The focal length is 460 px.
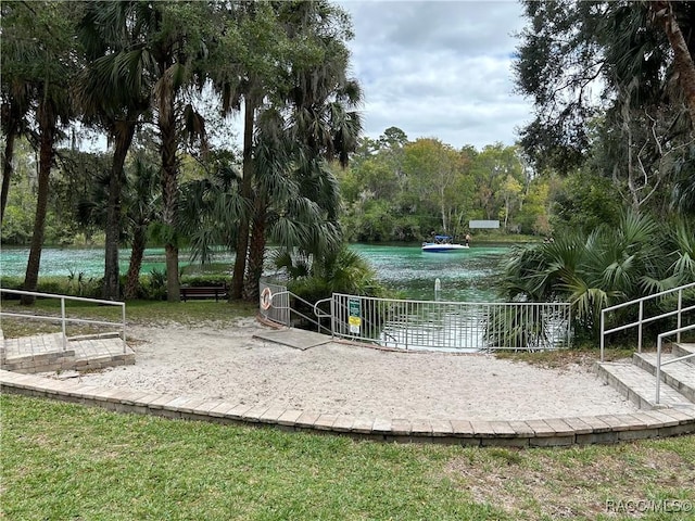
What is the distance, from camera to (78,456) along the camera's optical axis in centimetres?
317

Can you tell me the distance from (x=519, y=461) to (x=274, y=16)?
9420 mm

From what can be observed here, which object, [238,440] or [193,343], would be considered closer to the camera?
[238,440]

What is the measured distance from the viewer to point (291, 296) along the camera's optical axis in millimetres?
11148

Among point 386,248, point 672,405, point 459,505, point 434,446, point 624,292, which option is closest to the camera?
point 459,505

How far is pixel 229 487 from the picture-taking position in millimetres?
2811

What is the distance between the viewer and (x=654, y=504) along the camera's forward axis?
2754mm

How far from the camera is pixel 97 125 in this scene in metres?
12.2

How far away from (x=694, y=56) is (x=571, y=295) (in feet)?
17.5

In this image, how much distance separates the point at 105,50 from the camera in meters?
10.6

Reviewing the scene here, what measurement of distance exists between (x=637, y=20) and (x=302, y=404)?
885 centimetres

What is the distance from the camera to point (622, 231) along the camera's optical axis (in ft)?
24.9

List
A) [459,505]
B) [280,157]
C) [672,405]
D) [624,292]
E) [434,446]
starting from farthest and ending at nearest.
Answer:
[280,157] > [624,292] > [672,405] > [434,446] > [459,505]

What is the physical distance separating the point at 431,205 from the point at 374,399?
5739cm

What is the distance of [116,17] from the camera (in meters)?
9.74

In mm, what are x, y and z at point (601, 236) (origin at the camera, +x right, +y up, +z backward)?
(4287, 413, -7824)

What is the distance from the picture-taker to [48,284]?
1535 cm

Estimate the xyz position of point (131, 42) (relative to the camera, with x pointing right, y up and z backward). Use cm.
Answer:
(-484, 489, -1040)

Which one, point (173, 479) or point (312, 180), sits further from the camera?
point (312, 180)

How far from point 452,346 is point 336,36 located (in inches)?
343

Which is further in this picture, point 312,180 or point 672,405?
point 312,180

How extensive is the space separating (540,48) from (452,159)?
4621cm

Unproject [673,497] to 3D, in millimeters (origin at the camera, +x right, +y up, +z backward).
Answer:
(1994, -1450, -2828)
